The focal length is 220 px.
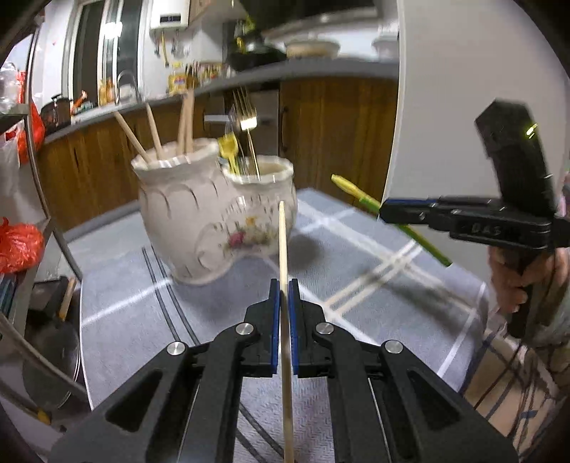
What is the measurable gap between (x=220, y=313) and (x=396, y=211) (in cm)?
19.8

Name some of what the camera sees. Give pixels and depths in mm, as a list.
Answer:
- ceramic holder (214, 214): 203 mm

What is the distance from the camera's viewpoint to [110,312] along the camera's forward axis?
179mm

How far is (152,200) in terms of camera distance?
0.18 m

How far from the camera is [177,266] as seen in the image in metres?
0.22

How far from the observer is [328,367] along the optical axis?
0.217 ft

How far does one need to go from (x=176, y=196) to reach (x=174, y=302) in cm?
11.1

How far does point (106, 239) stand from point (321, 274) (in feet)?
4.88

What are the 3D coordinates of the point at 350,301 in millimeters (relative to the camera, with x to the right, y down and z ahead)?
(71, 71, 213)

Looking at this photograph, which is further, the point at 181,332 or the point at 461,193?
the point at 461,193

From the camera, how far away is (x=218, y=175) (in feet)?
0.64

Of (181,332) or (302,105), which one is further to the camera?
(302,105)

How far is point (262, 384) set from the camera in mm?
142

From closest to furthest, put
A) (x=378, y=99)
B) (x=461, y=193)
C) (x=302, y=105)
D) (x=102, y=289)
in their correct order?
(x=102, y=289), (x=461, y=193), (x=378, y=99), (x=302, y=105)

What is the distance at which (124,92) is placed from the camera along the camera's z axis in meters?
1.20

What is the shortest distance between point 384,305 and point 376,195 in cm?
38.2

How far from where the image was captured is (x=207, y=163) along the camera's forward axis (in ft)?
0.58

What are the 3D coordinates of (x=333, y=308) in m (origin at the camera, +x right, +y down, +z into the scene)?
(0.052, 0.075, 0.207)
